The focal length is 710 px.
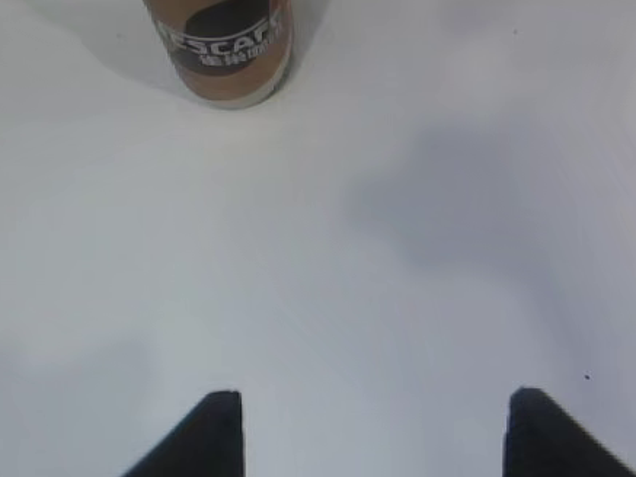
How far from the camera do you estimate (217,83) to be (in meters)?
0.318

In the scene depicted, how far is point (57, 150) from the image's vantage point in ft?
1.135

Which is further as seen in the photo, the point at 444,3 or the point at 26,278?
the point at 444,3

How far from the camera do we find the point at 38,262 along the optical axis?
1.091ft

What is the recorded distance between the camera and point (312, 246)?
331 millimetres

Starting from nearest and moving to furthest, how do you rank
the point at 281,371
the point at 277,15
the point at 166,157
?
the point at 277,15
the point at 281,371
the point at 166,157

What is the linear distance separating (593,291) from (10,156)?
0.908 feet

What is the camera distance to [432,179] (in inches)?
13.30

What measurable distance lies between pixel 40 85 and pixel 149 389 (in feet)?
0.509

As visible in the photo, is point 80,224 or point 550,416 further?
point 80,224

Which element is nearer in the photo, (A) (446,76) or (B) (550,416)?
(B) (550,416)

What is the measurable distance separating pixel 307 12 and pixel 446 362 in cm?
18.5

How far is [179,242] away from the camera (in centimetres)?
33.3

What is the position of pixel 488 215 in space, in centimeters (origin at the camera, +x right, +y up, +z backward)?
(8.0, 1.1, -33.3)

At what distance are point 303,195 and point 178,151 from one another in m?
0.063

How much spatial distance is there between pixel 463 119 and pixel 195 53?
0.429ft

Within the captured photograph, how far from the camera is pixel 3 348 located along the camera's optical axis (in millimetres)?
324

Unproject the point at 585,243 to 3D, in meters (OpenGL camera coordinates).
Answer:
(0.125, -0.002, -0.328)

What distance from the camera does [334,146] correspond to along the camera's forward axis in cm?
34.3

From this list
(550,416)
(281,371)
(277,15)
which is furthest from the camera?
(281,371)

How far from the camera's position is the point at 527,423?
102mm

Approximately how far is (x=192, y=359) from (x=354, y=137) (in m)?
0.128

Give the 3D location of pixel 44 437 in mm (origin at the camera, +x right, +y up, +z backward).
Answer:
(-116, -85, -314)
